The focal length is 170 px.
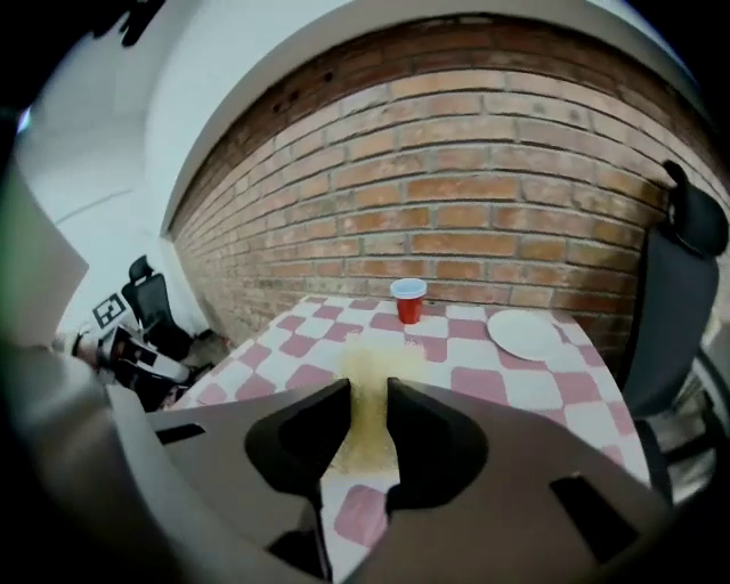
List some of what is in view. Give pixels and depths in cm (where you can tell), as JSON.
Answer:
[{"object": "pale yellow sponge", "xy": [373, 368], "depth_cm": 11.9}, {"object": "dark chair", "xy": [672, 307]}]

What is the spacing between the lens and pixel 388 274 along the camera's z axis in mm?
467

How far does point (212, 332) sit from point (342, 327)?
226.0cm

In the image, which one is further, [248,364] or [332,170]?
[332,170]

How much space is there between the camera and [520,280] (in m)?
0.328

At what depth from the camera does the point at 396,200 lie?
37.0 cm

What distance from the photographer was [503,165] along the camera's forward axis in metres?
0.244

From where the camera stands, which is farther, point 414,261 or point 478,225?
point 414,261

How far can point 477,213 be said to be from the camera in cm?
31.2

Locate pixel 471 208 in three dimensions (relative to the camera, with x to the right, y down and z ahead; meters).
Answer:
(0.222, -0.180, 0.312)

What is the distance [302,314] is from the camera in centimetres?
50.6

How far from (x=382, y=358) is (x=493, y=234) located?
1.213ft

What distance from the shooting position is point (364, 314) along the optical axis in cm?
45.8

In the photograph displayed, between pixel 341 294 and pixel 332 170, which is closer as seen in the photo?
pixel 332 170

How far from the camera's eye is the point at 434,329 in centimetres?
36.1

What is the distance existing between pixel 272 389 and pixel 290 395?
0.893 feet

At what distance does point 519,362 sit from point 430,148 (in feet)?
1.470

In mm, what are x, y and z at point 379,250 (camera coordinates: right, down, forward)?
(33, -112, 445)
